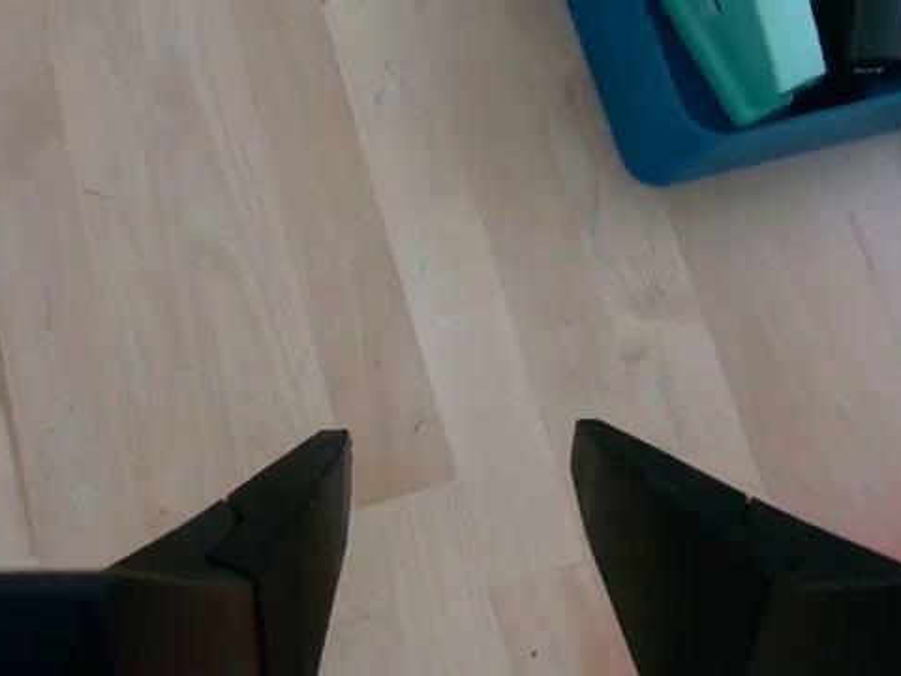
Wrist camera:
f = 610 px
In the comparison of the mint-green stapler at column 751, row 40 and the blue bin at column 682, row 143, the gripper's nearest is the blue bin.
